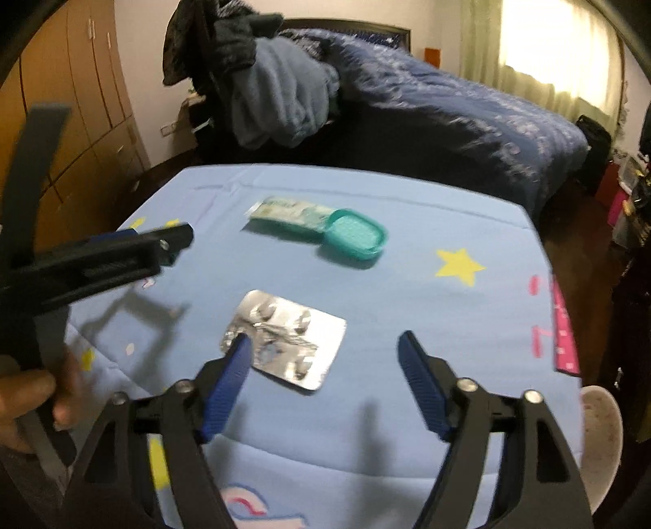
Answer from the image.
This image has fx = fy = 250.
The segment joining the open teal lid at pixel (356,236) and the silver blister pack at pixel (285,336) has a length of 104 mm.
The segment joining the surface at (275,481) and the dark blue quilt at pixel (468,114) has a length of 673 mm.
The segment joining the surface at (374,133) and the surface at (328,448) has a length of 752 mm.
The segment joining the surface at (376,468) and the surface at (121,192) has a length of 1251 mm.
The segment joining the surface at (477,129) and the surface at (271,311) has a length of 543 mm.
